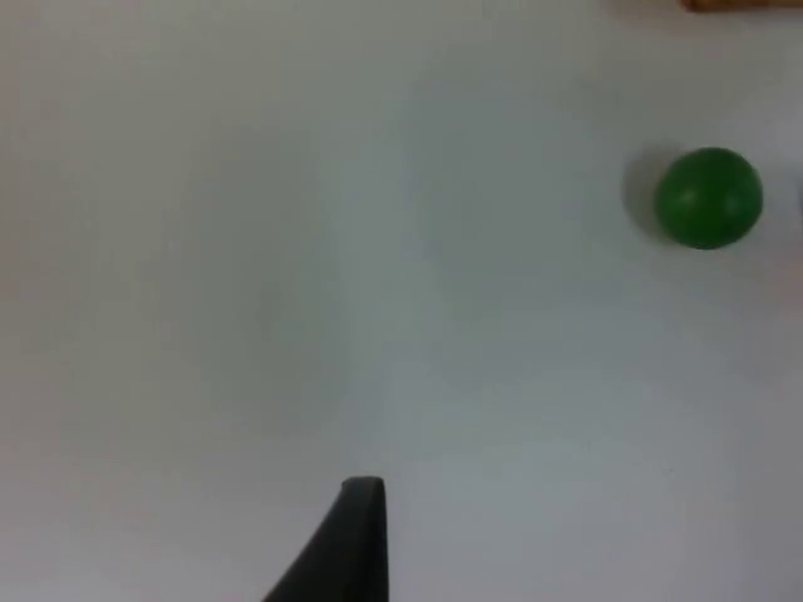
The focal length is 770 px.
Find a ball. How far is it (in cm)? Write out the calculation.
Location: (709, 197)
Endpoints: (708, 147), (708, 250)
Span in pixels = 250 - 147 = 103 px
Real span: about 4.3 cm
Distance = focal length * real span / span in pixels = 770 * 4.3 / 103 = 32.1 cm
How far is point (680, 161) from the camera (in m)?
0.33
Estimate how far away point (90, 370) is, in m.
0.29
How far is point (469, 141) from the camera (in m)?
0.34
